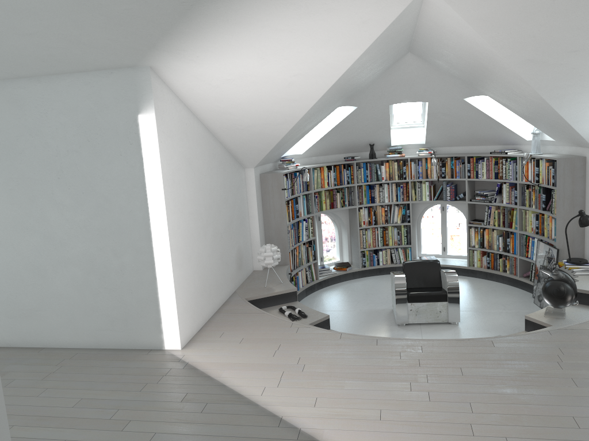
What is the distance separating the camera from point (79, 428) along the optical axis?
3615mm

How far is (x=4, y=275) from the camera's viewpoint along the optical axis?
504 centimetres

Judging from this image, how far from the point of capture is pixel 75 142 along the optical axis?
184 inches

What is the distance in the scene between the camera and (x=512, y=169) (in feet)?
25.2

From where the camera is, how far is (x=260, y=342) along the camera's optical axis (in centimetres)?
485

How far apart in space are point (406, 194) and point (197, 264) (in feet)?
15.3

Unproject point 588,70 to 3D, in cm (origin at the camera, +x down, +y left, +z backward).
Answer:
(-117, -255, -442)

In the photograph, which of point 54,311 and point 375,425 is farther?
point 54,311

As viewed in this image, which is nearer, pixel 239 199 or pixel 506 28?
pixel 506 28

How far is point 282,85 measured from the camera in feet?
15.6

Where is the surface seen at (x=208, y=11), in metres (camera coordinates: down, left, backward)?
(-1.39, 0.62, -3.67)

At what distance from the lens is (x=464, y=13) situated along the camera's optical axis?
3.66 meters

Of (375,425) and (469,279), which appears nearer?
(375,425)

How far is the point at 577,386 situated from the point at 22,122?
16.8ft

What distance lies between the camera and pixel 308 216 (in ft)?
26.6

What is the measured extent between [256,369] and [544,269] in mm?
4633

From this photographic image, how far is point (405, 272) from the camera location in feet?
23.3

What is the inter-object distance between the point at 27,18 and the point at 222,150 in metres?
2.78

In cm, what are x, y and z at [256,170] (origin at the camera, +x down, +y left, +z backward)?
(-50, 53, -724)

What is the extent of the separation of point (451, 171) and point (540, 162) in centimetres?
158

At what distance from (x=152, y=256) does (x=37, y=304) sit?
135cm

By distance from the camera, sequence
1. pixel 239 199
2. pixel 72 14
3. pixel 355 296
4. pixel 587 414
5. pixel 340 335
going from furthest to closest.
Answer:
pixel 355 296, pixel 239 199, pixel 340 335, pixel 72 14, pixel 587 414

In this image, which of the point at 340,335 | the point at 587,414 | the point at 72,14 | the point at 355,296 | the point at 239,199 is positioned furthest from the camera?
the point at 355,296
